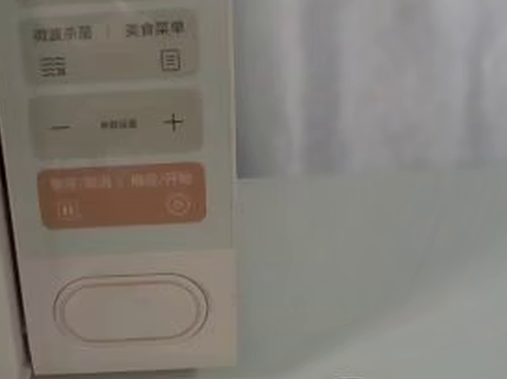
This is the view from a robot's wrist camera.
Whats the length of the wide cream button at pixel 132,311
5.5cm
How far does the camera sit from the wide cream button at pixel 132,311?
27.3cm
